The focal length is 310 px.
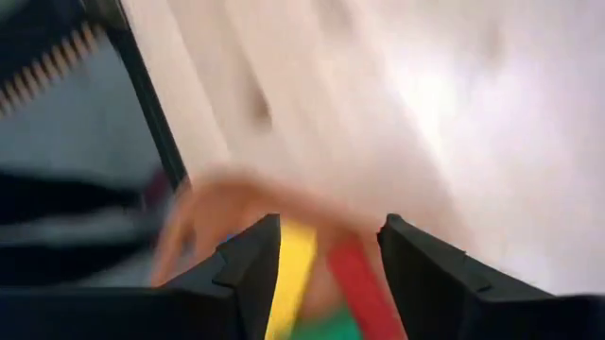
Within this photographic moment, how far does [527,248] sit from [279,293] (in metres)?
0.172

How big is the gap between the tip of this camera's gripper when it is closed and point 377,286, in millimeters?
127

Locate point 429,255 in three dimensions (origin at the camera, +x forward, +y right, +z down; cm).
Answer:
(7.4, 3.0, 2.0)

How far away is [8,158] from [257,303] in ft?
5.196

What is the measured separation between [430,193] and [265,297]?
0.170 metres

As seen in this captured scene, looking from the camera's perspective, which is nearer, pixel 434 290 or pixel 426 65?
pixel 434 290

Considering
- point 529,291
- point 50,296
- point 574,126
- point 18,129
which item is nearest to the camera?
point 50,296

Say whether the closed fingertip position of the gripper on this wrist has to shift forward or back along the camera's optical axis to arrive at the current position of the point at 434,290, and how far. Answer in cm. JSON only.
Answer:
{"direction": "back", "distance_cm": 3.8}

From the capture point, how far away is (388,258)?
3.79 inches

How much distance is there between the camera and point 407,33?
21.7 centimetres

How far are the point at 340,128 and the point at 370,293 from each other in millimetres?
119

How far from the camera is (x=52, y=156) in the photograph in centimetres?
112.3

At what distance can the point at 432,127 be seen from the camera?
8.45 inches

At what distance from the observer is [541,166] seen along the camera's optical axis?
19.8 centimetres

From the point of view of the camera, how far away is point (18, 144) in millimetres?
1184

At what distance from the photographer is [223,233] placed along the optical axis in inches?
9.55

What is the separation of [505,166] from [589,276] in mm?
85

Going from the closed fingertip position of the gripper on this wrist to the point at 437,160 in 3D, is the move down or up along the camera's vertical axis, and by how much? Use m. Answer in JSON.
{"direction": "up", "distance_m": 0.027}

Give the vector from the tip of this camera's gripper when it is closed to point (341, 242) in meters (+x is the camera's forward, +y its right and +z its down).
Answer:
(0.108, 0.016, 0.031)

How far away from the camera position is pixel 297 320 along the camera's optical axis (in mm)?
236

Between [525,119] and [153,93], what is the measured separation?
0.292 m

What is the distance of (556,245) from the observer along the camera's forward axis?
0.647ft

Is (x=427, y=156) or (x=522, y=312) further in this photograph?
(x=427, y=156)

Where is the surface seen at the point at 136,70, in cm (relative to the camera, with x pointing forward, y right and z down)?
(27.6, -15.3, -9.3)

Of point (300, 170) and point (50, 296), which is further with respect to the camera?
point (300, 170)

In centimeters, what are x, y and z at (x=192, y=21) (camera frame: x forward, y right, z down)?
(26.1, -9.7, -13.0)

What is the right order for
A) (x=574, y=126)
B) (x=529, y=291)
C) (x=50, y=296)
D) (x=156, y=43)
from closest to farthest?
1. (x=50, y=296)
2. (x=529, y=291)
3. (x=574, y=126)
4. (x=156, y=43)
